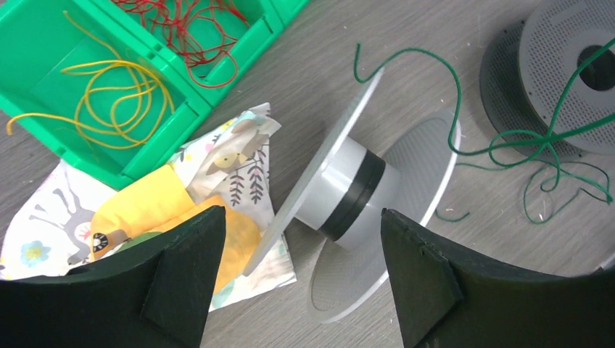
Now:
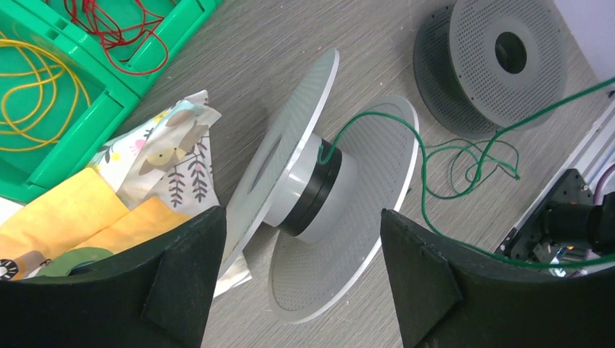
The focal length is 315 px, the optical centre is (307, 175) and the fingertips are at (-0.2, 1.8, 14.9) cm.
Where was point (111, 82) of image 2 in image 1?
[190, 94]
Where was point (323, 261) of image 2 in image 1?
[356, 266]
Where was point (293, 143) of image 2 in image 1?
[327, 149]
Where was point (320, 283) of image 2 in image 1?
[350, 287]
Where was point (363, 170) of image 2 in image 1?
[405, 182]
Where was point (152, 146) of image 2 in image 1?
[219, 150]
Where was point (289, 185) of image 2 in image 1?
[327, 190]
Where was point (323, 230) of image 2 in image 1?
[360, 238]
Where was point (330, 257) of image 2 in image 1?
[362, 262]
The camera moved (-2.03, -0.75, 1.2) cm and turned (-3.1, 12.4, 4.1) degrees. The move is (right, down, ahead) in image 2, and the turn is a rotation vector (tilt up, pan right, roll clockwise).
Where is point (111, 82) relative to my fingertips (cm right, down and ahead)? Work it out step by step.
In image 1: (190, 94)
Lens distortion: small, but the parallax is too slight for a reliable depth
Estimated depth ≈ 25.7 cm
Right of the camera ≈ -16.2 cm
Down from the camera ≈ -7.8 cm
Offset = (right, down, depth) − fingertips = (-16.2, -7.8, 25.7) − (-0.2, 1.8, 14.9) = (-16.0, -9.6, 10.8) cm
Is that point where the fingertips would close? no
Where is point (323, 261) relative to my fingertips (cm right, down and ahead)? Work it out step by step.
In image 1: (356, 266)
Lens distortion: small
Without the rotation = (356, 266) rotated by (3.1, -12.4, -4.1) degrees = (293, 246)
Shift in x = 293 − 323 = -30 px
Pixels from centre = 293 − 307 = -14 px
Depth = (focal length × move right − pixels from centre × move ahead) ÷ shift = (315 × (-2.03) − (-14) × 1.2) ÷ (-30) = (-639.45 − (-16.8)) ÷ (-30) = -622.65 ÷ (-30) = 20.8 cm
Right of the camera = (x − centre x) × depth ÷ focal length = (323 − 307) × 20.8 ÷ 315 = 1.1 cm
Down from the camera = (y − centre y) × depth ÷ focal length = (261 − 175) × 20.8 ÷ 315 = 5.7 cm
Offset = (right, down, depth) − fingertips = (1.1, 5.7, 20.8) − (-0.2, 1.8, 14.9) = (1.3, 3.9, 5.9) cm
Is that point where the fingertips would close? no
